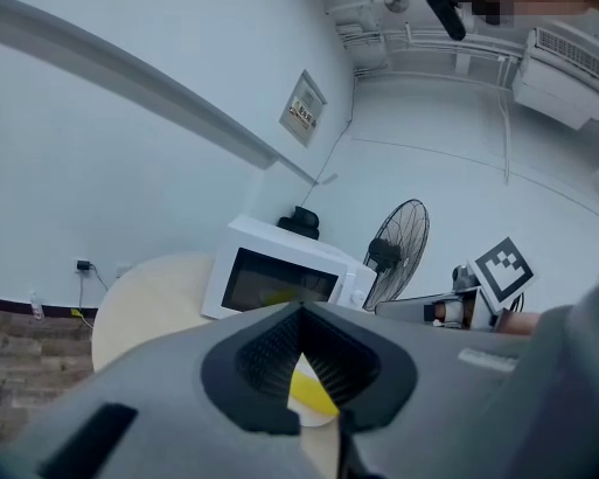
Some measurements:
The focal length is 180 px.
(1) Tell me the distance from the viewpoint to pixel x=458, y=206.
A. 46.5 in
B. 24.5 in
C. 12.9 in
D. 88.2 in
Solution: A. 46.5 in
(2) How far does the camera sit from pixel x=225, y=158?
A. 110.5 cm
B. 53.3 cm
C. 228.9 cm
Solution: A. 110.5 cm
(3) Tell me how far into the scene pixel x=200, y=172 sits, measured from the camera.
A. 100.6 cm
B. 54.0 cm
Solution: A. 100.6 cm
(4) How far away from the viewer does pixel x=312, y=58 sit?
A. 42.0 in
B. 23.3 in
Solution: A. 42.0 in
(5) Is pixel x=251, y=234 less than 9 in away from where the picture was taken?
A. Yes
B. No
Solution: B. No
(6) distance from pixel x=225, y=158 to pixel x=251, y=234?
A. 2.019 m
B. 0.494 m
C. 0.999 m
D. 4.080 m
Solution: C. 0.999 m
